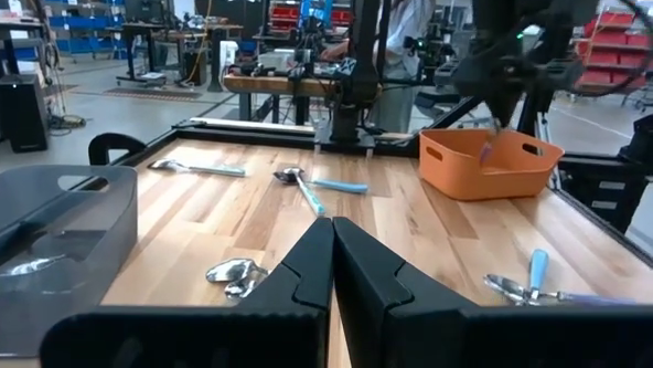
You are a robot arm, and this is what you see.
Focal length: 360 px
(1) need to line the fingers up with the dark grey bin seen at (21, 220), which way, left or right?
(1) left
(2) right
Solution: 1
(2) Checking: how far is the dark grey bin seen at (21, 220) from my camera right now?
(1) 60.1 centimetres
(2) 40.4 centimetres
Solution: 2
